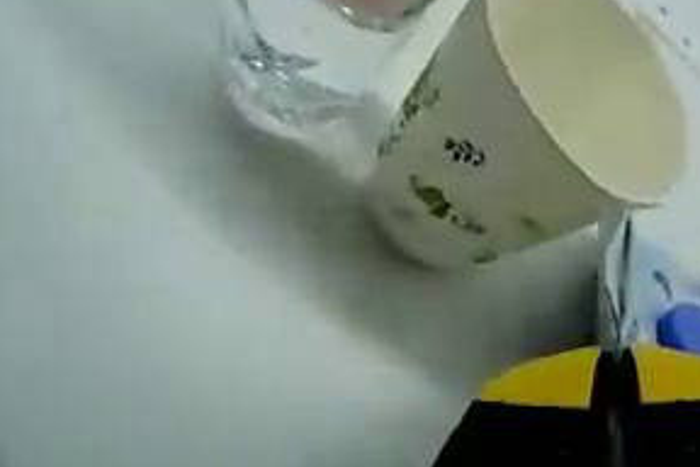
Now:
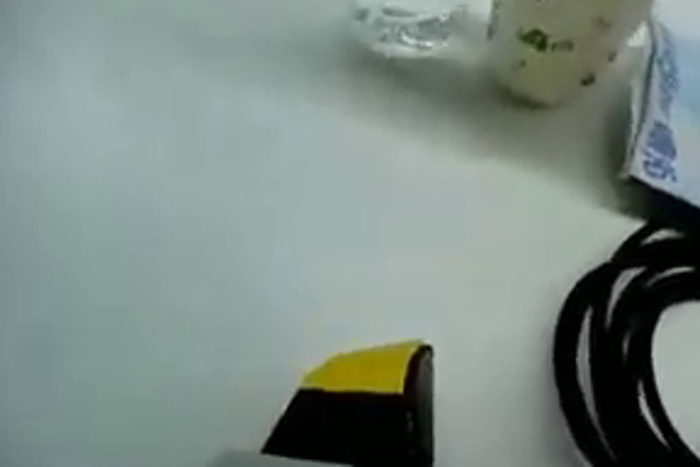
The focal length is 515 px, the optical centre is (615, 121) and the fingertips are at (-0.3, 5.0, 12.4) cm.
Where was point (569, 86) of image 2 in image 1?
[459, 259]
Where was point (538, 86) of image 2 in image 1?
[419, 245]
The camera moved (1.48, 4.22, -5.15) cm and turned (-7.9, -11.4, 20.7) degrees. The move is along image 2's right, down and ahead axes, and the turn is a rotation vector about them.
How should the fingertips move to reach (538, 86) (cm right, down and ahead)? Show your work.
Match in image 1: (419, 245)
Lens distortion: too large to triangulate
Estimated depth: about 20.1 cm
Right of the camera = (x - centre x) * depth / focal length = (538 - 615) * 20.1 / 515 = -3.0 cm
Down from the camera = (y - centre y) * depth / focal length = (86 - 121) * 20.1 / 515 = -1.4 cm
From the fingertips = (right, down, depth) - fingertips = (-3.0, -1.4, 20.1) - (-0.3, 5.0, 12.4) = (-2.7, -6.4, 7.7) cm
Between the fingers? no
